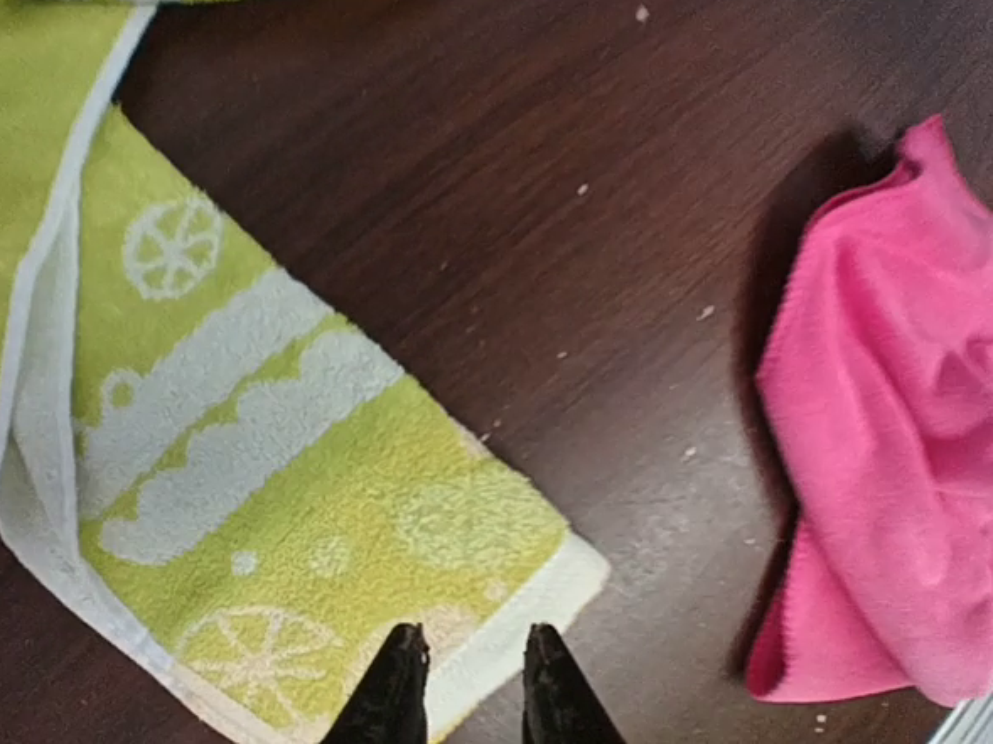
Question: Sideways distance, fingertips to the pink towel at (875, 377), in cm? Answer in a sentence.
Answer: The sideways correction needed to align the end effector with the pink towel at (875, 377) is 14 cm right.

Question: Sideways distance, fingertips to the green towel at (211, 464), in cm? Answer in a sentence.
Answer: The sideways correction needed to align the end effector with the green towel at (211, 464) is 7 cm left.

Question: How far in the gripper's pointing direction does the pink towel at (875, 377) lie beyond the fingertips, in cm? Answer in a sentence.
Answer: Along the gripper's pointing direction, the pink towel at (875, 377) lies ahead of the fingertips by 9 cm.

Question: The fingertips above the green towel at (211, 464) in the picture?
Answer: No.

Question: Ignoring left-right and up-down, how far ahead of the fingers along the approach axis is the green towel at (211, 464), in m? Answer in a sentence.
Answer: The forward distance from the fingertips along the gripper's axis to the green towel at (211, 464) is 0.06 m.

